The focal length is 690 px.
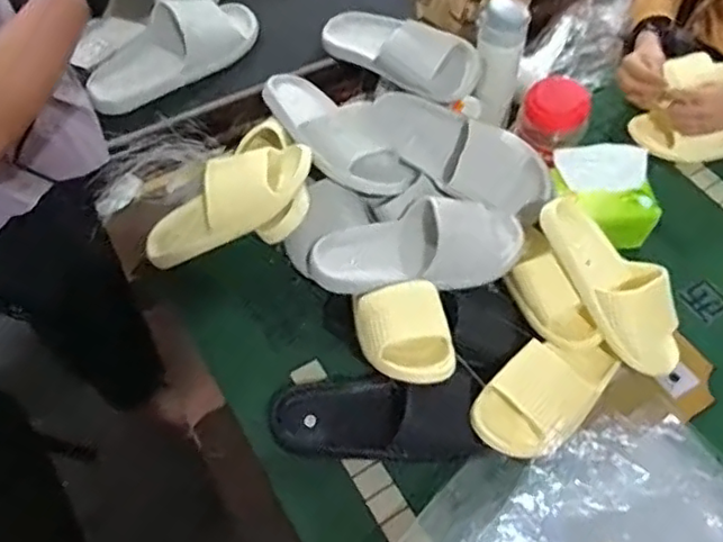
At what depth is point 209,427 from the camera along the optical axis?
2.632 ft

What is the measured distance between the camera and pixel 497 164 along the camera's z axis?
89.8cm

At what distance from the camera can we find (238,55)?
0.99 m

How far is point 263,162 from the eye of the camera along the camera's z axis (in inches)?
33.79

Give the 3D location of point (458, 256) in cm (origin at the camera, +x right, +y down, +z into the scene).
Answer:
(11.5, -1.7, 81.5)

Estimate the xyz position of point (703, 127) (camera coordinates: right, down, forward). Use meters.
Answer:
(0.484, -0.203, 0.964)

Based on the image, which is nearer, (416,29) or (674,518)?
(674,518)

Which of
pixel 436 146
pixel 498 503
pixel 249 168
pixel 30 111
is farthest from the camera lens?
pixel 436 146

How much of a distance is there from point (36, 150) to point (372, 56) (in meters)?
0.44

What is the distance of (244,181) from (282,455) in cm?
33.0

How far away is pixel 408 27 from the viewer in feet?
3.00

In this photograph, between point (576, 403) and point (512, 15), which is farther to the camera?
point (512, 15)

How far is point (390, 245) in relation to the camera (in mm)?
845

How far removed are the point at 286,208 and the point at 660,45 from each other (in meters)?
0.65

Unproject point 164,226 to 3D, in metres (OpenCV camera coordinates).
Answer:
(-0.263, -0.059, 0.922)

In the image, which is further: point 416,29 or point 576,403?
point 416,29

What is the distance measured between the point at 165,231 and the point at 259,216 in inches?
6.04

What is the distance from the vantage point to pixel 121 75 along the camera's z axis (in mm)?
959

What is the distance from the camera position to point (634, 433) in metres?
0.77

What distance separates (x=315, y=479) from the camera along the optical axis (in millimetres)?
762

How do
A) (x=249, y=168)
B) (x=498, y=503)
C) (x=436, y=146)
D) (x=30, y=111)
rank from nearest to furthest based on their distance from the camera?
(x=30, y=111)
(x=498, y=503)
(x=249, y=168)
(x=436, y=146)

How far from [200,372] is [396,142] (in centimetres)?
39.4

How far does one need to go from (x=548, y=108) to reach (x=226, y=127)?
449 millimetres
